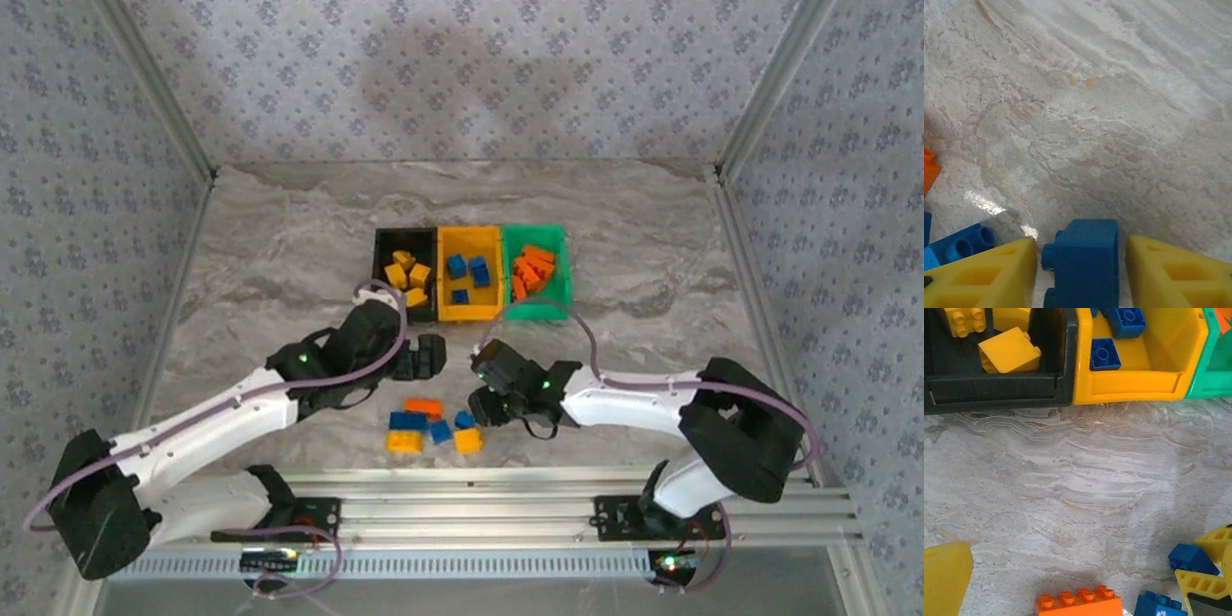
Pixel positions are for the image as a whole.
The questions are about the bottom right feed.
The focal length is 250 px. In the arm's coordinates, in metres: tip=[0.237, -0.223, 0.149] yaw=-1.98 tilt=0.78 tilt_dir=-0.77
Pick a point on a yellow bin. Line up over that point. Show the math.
Yellow bin: pixel (1129, 388)
Going straight down, the gripper lands at: (1044, 542)
Gap right in the image ≈ 0.063 m
Gap up in the image ≈ 0.136 m
Image right, in the arm's axes = (cos(yaw), sin(yaw)) = (cos(-1.98), sin(-1.98)) = (-0.398, -0.917)
Image up, in the arm's axes = (-sin(yaw), cos(yaw)) = (0.917, -0.398)
Move = gap right × image right + gap up × image up = 0.063 × (-0.398, -0.917) + 0.136 × (0.917, -0.398) = (0.100, -0.112) m
Goal = tip + move = (0.237, -0.223) + (0.100, -0.112) = (0.337, -0.335) m
Length of the move = √(0.100² + (-0.112)²) = 0.150 m
Lined up before the move (within 0.02 m)? 0.150 ≥ 0.02, so no
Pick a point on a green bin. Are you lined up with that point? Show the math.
Green bin: pixel (1231, 383)
Going straight down, the gripper lands at: (1044, 542)
Gap right in the image ≈ 0.188 m
Gap up in the image ≈ 0.165 m
Image right, in the arm's axes = (cos(yaw), sin(yaw)) = (cos(-1.98), sin(-1.98)) = (-0.398, -0.917)
Image up, in the arm's axes = (-sin(yaw), cos(yaw)) = (0.917, -0.398)
Move = gap right × image right + gap up × image up = 0.188 × (-0.398, -0.917) + 0.165 × (0.917, -0.398) = (0.076, -0.238) m
Goal = tip + move = (0.237, -0.223) + (0.076, -0.238) = (0.313, -0.461) m
Length of the move = √(0.076² + (-0.238)²) = 0.250 m
Lined up (within 0.02 m)? 0.250 ≥ 0.02, so no
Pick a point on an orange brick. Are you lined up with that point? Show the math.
Orange brick: pixel (1078, 603)
Going straight down, the gripper lands at: (1044, 542)
Gap right in the image ≈ 0.024 m
Gap up in the image ≈ -0.043 m
Image right, in the arm's axes = (cos(yaw), sin(yaw)) = (cos(-1.98), sin(-1.98)) = (-0.398, -0.917)
Image up, in the arm's axes = (-sin(yaw), cos(yaw)) = (0.917, -0.398)
Move = gap right × image right + gap up × image up = 0.024 × (-0.398, -0.917) + (-0.043) × (0.917, -0.398) = (-0.049, -0.005) m
Goal = tip + move = (0.237, -0.223) + (-0.049, -0.005) = (0.188, -0.228) m
Length of the move = √((-0.049)² + (-0.005)²) = 0.049 m
Lined up (within 0.02 m)? 0.049 ≥ 0.02, so no
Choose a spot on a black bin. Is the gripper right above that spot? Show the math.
Black bin: pixel (987, 395)
Going straight down, the gripper lands at: (1044, 542)
Gap right in the image ≈ -0.055 m
Gap up in the image ≈ 0.110 m
Image right, in the arm's axes = (cos(yaw), sin(yaw)) = (cos(-1.98), sin(-1.98)) = (-0.398, -0.917)
Image up, in the arm's axes = (-sin(yaw), cos(yaw)) = (0.917, -0.398)
Move = gap right × image right + gap up × image up = -0.055 × (-0.398, -0.917) + 0.110 × (0.917, -0.398) = (0.123, 0.007) m
Goal = tip + move = (0.237, -0.223) + (0.123, 0.007) = (0.360, -0.216) m
Length of the move = √(0.123² + 0.007²) = 0.123 m
Lined up (within 0.02 m)? 0.123 ≥ 0.02, so no
